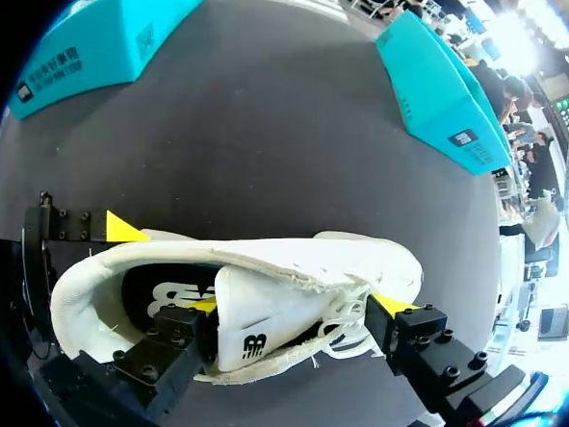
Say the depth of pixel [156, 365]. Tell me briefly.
About 0.041 m from the camera.
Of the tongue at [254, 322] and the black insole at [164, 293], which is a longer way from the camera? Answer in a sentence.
The black insole is further.
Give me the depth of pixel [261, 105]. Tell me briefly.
About 0.203 m.
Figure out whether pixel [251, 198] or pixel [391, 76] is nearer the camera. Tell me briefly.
Pixel [251, 198], it seems.
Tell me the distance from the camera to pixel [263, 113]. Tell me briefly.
Approximately 0.203 m.
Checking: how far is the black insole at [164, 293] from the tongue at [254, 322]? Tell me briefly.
Roughly 0.078 m.
